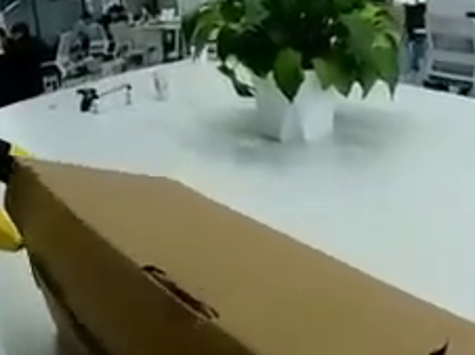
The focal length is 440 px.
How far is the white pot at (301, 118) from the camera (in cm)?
78.3
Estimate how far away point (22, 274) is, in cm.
44.2
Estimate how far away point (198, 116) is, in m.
0.96
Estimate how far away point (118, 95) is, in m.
1.26
